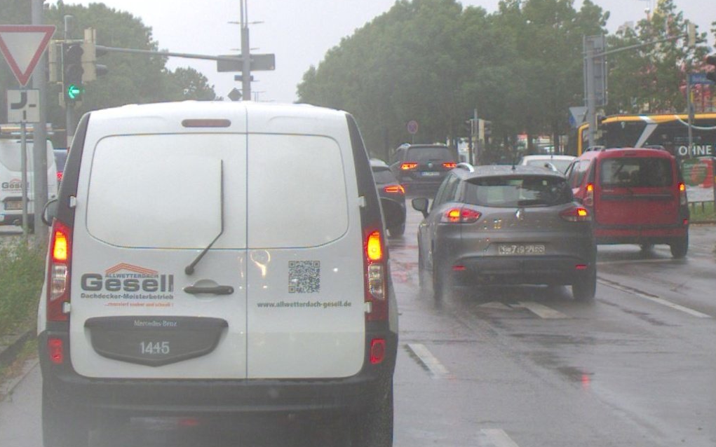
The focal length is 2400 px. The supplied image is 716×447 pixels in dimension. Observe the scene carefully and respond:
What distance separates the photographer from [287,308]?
11.1 meters

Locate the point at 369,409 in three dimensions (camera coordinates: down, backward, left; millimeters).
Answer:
(851, -11107, -56)

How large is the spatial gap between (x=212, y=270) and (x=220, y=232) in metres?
0.18

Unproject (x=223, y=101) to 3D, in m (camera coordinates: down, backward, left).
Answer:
(-0.56, -11.15, 0.63)

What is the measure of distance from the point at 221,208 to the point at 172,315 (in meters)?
0.54

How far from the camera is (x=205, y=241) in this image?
11012 mm

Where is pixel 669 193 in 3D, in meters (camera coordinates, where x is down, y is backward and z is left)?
(-0.44, -35.22, -4.52)

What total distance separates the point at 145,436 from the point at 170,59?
67.9 inches

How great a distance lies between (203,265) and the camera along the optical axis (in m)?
11.0

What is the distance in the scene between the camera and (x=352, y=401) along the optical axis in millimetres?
11089

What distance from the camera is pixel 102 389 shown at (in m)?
11.0

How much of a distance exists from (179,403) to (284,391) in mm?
485

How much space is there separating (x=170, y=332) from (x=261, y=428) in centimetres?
61

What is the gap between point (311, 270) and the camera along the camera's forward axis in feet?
36.3

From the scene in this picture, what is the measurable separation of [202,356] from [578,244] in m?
13.9

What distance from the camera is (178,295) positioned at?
11.0 m

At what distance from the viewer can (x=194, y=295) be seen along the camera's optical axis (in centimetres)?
1105

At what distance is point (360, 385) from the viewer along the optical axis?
1108cm
